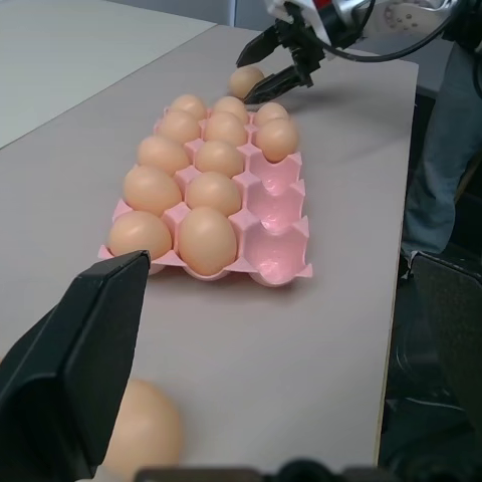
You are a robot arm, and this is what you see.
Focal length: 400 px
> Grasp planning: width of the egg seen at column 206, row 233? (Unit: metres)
About 0.036 metres, judging by the image.
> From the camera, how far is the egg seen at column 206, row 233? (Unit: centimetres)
24.5 centimetres.
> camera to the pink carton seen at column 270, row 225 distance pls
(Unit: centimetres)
28.6 centimetres, roughly.
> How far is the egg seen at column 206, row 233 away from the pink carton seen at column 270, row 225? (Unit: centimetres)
I get 5.9 centimetres.
